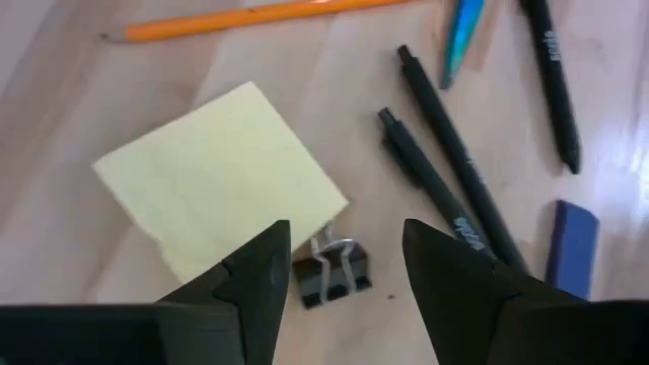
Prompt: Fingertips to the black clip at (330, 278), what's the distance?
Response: 39mm.

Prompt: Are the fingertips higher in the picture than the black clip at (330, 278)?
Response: Yes.

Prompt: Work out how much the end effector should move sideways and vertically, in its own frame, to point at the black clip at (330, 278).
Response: 7mm left, 31mm down.

